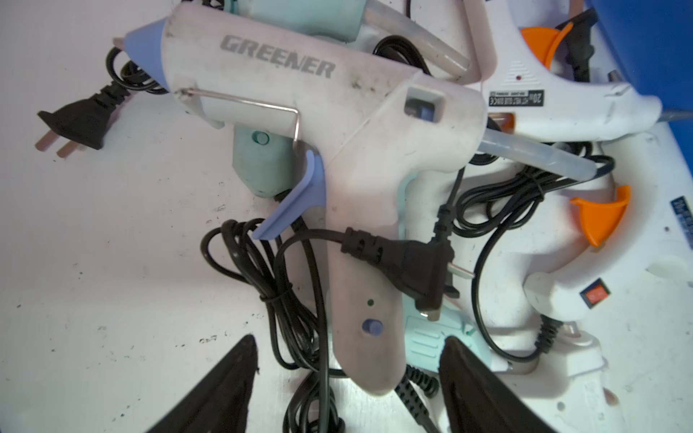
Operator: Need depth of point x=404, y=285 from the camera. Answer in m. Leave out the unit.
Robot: 0.097
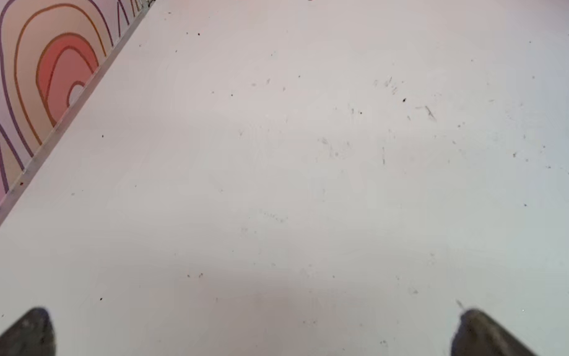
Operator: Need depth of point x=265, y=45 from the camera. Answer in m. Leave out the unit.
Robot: 0.405
